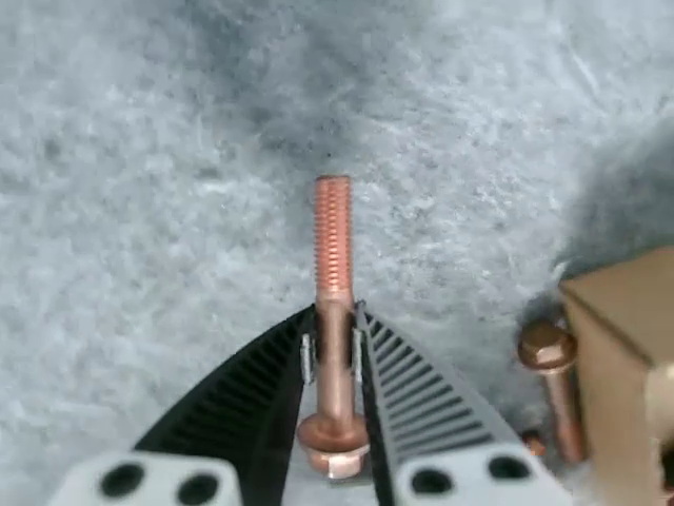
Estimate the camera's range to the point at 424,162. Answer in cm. Approx. 15.5 cm.
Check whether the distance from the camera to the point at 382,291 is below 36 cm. Yes.
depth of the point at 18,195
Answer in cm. Approx. 14.4 cm.
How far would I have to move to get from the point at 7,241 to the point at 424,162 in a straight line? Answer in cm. Approx. 13.4 cm.
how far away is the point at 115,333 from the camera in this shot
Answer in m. Approx. 0.163 m.
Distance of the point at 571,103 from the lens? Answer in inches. Approx. 6.1 in.
